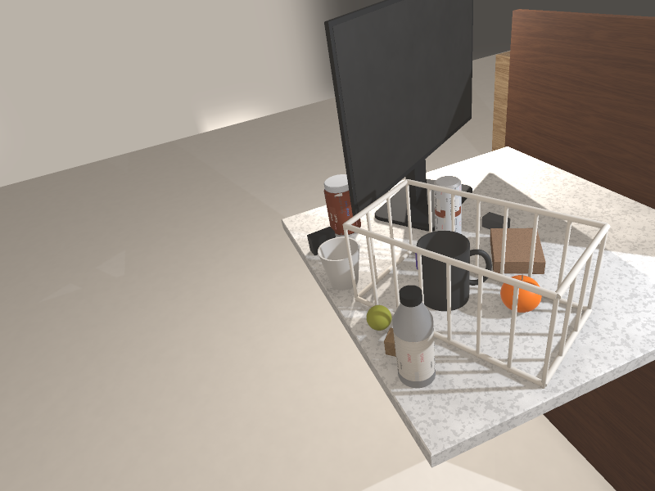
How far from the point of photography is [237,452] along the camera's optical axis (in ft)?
5.409

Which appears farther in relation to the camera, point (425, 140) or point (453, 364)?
point (425, 140)

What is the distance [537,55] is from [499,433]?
905mm

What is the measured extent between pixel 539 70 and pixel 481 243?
49.8 centimetres

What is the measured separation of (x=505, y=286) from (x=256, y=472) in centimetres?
122.5

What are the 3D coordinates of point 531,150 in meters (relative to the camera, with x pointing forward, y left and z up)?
(1.214, -0.549, 0.256)

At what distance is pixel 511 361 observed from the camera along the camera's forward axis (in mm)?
643

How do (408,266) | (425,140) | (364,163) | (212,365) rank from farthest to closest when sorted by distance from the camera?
(212,365) → (425,140) → (408,266) → (364,163)

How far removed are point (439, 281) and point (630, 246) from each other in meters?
0.400

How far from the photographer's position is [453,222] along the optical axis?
822mm

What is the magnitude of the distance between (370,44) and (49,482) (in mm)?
1870

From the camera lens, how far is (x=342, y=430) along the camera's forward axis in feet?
5.421

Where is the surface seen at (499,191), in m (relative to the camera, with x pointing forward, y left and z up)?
(1.093, -0.417, 0.130)

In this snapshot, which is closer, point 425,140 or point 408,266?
point 408,266

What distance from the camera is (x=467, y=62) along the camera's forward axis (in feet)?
3.630

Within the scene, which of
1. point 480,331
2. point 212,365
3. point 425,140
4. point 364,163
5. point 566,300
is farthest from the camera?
point 212,365

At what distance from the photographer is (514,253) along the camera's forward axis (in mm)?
840

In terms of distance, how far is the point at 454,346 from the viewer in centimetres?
70.9

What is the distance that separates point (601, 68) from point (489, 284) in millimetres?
536

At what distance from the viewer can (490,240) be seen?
2.990 feet

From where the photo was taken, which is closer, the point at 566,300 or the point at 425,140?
the point at 566,300

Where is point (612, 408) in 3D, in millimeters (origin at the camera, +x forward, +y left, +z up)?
(1245, -785, -451)

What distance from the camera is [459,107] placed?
1.132 m
